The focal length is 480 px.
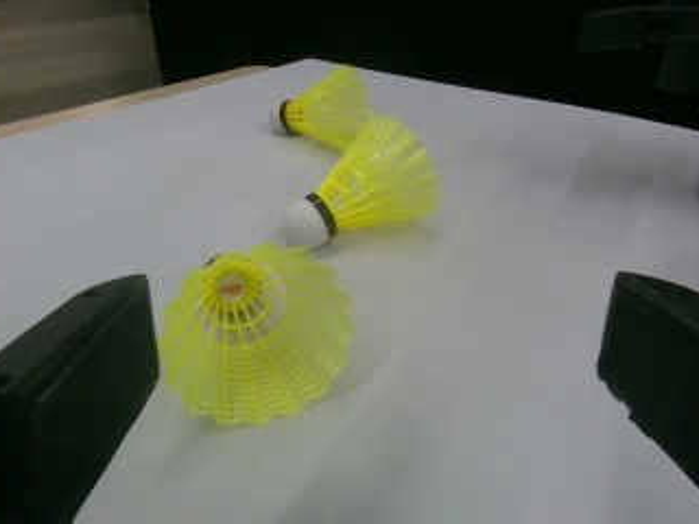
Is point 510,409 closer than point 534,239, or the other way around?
point 510,409

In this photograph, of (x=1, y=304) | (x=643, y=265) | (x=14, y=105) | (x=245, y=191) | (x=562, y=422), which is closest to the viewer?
(x=562, y=422)

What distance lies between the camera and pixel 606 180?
35.4 cm

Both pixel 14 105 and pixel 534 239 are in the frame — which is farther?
pixel 14 105

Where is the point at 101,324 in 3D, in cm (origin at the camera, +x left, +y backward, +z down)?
(3.7, -6.9, 0.9)

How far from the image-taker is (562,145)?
410mm

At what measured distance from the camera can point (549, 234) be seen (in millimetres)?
285

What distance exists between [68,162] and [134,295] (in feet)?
1.061

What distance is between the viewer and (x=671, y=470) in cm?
15.9

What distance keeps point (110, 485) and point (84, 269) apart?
128 millimetres

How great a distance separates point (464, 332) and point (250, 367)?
9.4 centimetres

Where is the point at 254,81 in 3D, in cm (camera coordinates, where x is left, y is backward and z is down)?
(11.0, -54.4, -20.9)

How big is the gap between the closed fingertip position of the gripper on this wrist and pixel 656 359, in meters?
0.058

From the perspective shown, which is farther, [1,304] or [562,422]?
[1,304]

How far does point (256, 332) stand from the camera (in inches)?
7.74

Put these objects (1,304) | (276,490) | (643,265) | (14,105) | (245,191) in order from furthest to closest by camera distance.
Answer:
1. (14,105)
2. (245,191)
3. (643,265)
4. (1,304)
5. (276,490)

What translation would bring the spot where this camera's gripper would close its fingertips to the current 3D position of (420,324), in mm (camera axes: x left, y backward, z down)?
(-27, -100, 20)

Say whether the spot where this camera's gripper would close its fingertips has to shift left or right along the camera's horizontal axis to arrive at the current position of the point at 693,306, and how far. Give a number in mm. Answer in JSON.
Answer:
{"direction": "right", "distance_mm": 50}

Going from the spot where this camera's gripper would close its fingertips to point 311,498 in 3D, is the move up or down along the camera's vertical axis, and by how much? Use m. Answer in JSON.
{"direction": "down", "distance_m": 0.065}

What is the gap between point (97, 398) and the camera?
0.218 ft

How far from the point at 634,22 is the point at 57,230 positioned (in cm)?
37.6

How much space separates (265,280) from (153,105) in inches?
13.42

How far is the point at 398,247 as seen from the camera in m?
0.265

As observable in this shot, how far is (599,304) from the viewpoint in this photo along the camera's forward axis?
233 millimetres

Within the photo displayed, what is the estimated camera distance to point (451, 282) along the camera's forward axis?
0.240m

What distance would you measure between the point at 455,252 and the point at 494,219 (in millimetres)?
51

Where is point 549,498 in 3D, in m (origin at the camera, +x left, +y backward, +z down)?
(-0.062, -0.148, 0.073)
